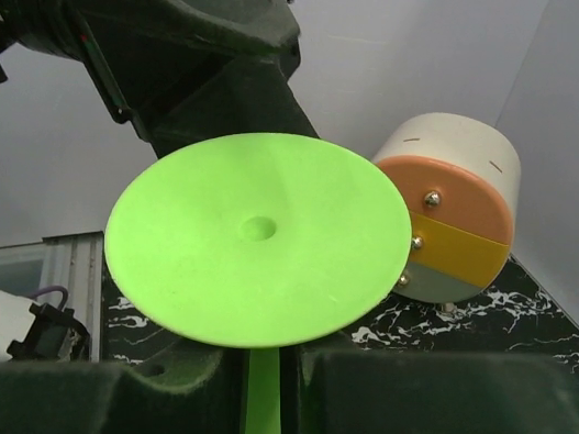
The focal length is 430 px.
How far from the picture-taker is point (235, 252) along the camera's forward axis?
0.334ft

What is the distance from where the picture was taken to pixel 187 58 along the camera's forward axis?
0.581 ft

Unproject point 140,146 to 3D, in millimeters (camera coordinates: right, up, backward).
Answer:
(-228, 107, -667)

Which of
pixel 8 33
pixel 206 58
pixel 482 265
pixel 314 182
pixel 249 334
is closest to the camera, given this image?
pixel 249 334

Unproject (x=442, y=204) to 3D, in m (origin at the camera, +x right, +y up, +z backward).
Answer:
(0.196, 0.015, -0.553)

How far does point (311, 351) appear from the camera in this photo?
0.268 ft

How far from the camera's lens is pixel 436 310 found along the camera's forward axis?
675mm

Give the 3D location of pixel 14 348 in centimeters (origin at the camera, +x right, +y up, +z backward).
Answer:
(-25.9, -12.4, -40.1)

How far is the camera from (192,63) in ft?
0.587

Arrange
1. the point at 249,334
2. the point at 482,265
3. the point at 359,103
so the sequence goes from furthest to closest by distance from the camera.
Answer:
1. the point at 359,103
2. the point at 482,265
3. the point at 249,334

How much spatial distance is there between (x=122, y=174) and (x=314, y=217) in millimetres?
644

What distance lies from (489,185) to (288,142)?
0.465 meters

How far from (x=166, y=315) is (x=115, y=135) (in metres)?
0.621

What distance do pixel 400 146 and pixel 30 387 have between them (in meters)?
0.591

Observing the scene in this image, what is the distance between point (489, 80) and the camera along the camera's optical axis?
76.5cm

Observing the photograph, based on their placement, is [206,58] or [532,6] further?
[532,6]

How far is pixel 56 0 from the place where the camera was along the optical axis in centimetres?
19.1

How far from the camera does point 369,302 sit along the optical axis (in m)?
0.090

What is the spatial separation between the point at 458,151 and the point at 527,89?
0.311 metres

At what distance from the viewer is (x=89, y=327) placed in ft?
1.975

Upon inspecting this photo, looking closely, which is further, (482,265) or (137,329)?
(137,329)

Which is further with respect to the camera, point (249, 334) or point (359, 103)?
point (359, 103)

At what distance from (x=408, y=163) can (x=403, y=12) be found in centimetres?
25.3
